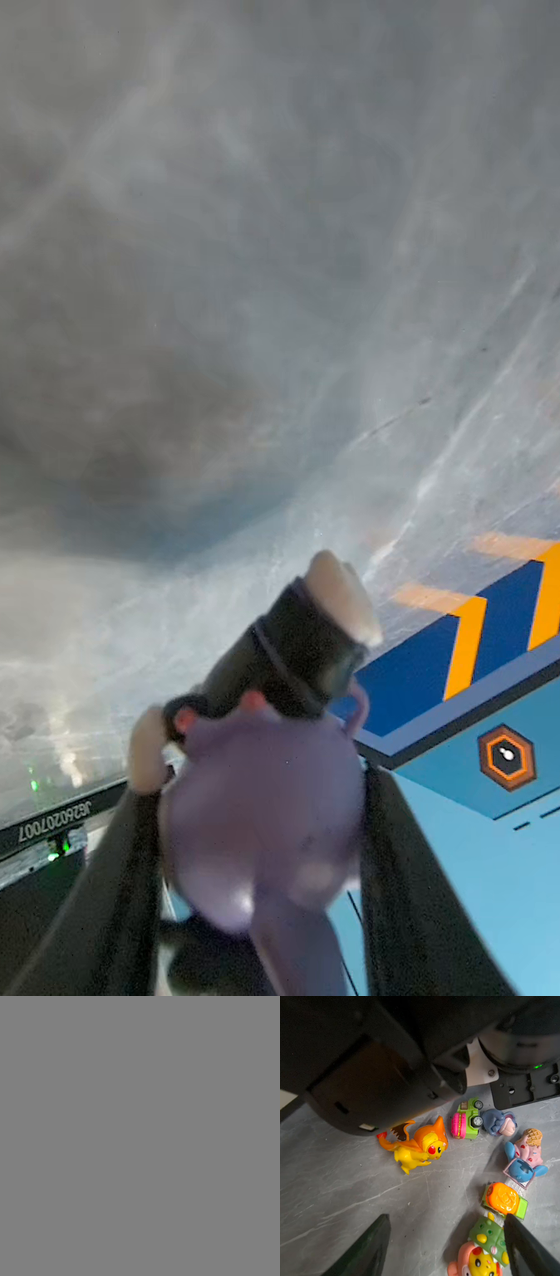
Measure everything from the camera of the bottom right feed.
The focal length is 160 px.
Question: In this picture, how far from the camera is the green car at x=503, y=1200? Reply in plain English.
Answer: The green car at x=503, y=1200 has a depth from the camera of 14.3 cm.

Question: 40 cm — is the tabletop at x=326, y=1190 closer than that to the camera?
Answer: Yes

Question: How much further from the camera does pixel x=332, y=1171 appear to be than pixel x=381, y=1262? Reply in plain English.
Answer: Relative to the camera, pixel x=332, y=1171 is deeper than pixel x=381, y=1262 by 11.1 cm.

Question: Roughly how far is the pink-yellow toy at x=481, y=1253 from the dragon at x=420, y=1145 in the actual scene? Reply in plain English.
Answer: In the real scene, the pink-yellow toy at x=481, y=1253 and the dragon at x=420, y=1145 are separated by 10.8 cm, point to point.

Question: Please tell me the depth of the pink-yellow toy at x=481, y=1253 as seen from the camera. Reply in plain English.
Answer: Measured from the camera, the pink-yellow toy at x=481, y=1253 is 13.3 cm away.

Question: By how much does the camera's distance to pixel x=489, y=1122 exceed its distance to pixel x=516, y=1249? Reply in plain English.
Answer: Relative to the camera, pixel x=489, y=1122 is deeper than pixel x=516, y=1249 by 11.1 cm.

